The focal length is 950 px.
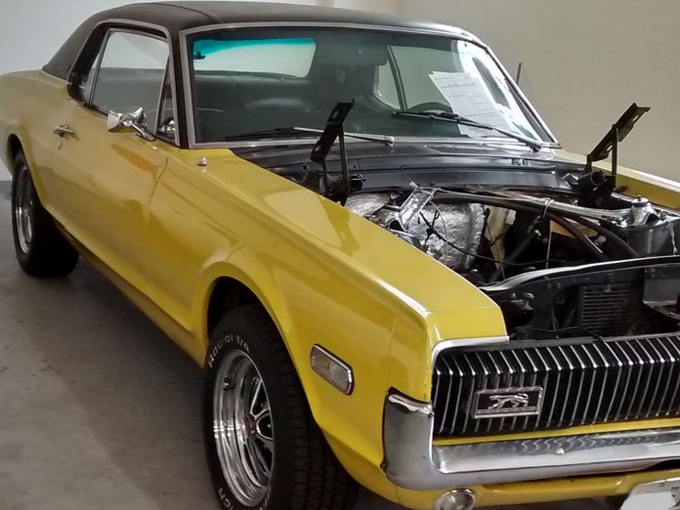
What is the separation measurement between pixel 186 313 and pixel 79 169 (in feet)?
3.53

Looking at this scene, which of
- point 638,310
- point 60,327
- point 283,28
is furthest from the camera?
point 60,327

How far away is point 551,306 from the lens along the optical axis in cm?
252

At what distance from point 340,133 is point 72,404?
1.46 meters

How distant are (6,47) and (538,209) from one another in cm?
481

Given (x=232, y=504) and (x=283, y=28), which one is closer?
(x=232, y=504)

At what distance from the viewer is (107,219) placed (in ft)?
11.5

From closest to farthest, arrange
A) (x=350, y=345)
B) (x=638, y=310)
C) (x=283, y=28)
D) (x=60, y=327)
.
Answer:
(x=350, y=345), (x=638, y=310), (x=283, y=28), (x=60, y=327)

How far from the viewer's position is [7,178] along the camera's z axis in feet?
22.1

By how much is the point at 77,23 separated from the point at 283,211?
4.75 metres

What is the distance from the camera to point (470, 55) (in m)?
3.87

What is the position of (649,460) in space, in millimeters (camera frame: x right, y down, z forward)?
(723, 483, 2293)

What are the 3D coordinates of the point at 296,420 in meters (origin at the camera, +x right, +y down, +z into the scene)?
(-0.11, 0.42, 2.39)

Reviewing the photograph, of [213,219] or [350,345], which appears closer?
[350,345]

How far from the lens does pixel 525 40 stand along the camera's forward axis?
21.3ft

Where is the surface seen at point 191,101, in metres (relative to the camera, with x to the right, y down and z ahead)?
(-0.51, -0.53, 3.25)

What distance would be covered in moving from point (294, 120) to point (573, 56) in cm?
329

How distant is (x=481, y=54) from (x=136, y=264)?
1.65 metres

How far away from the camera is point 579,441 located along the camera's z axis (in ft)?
7.49

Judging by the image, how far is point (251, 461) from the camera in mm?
2747

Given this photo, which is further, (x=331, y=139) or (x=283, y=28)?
(x=283, y=28)

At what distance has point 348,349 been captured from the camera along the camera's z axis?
2180 mm

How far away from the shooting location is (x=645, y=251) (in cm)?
306
